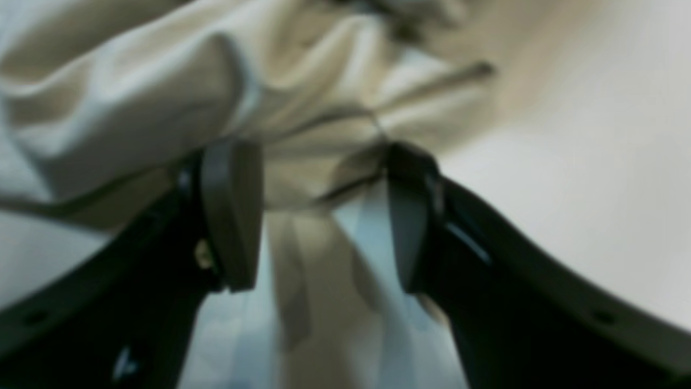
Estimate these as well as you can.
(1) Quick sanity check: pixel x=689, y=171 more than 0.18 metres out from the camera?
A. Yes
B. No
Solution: B. No
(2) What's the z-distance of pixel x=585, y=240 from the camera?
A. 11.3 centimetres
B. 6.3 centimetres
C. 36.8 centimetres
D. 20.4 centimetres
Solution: A. 11.3 centimetres
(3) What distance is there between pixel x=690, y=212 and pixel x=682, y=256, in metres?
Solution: 0.014 metres
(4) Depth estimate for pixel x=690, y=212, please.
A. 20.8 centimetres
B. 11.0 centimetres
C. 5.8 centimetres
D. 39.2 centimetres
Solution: B. 11.0 centimetres
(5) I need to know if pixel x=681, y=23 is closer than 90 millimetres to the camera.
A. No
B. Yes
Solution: A. No
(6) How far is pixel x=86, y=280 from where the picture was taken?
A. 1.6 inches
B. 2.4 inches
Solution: B. 2.4 inches
